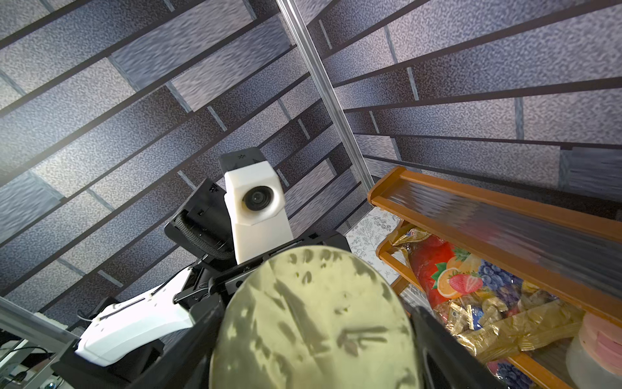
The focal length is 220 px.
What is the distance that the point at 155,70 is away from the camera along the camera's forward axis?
0.539 meters

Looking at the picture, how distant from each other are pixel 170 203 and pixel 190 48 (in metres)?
0.395

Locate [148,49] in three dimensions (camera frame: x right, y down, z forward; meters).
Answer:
(-0.399, -0.330, 0.522)

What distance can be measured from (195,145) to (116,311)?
0.437 meters

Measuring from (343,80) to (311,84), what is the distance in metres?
0.118

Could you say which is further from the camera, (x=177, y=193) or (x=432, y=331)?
(x=177, y=193)

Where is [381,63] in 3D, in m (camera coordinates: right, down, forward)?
(0.159, -0.293, 0.514)

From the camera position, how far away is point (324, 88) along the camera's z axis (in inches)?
28.59

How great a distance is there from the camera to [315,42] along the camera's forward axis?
654 millimetres

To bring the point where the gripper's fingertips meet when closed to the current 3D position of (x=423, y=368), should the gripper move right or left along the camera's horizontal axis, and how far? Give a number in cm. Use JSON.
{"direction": "right", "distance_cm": 3.8}

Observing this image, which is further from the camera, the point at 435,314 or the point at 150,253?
the point at 150,253

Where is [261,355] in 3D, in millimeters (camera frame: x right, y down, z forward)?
(-18, 52, 76)

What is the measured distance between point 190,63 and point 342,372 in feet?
2.306

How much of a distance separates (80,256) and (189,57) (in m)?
0.568

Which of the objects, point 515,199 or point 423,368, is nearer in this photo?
point 423,368

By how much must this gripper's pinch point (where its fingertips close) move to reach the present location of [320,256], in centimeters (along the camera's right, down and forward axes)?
(0.2, -2.5, 0.4)

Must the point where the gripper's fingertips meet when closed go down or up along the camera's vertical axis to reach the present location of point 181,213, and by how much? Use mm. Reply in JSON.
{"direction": "up", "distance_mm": 36}

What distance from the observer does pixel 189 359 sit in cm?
7.2

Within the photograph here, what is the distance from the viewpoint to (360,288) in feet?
0.289

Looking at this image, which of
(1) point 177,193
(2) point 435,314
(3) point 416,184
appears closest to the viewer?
(2) point 435,314

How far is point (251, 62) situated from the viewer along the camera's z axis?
24.61 inches

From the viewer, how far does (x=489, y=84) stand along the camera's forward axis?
0.366m

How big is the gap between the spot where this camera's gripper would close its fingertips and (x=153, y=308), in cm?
26.7

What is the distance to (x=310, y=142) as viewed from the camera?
774mm

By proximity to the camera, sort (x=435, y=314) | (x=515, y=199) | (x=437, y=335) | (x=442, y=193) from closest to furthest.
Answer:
(x=437, y=335) < (x=515, y=199) < (x=435, y=314) < (x=442, y=193)

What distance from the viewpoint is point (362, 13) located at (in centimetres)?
47.1

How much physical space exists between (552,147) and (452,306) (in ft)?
0.947
